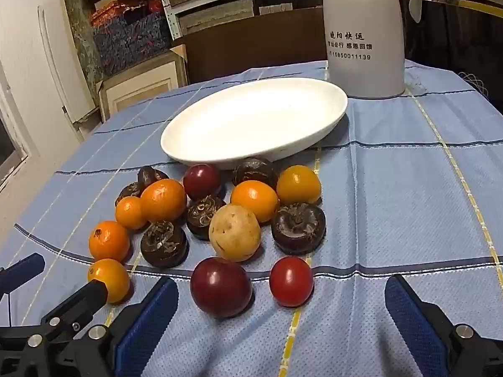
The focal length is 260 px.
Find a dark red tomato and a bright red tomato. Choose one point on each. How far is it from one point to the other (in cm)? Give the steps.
Dark red tomato: at (221, 291), depth ≈ 14.5 cm
Bright red tomato: at (291, 281), depth ≈ 15.1 cm
Gap across the image ≈ 4.2 cm
Depth gap = 15.1 - 14.5 = 0.6 cm
Distance = √(gap across the image² + depth gap²) = √(4.2² + 0.6²) = 4.2 cm
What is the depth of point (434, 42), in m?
1.559
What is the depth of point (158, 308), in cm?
8.8
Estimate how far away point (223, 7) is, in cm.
95.2
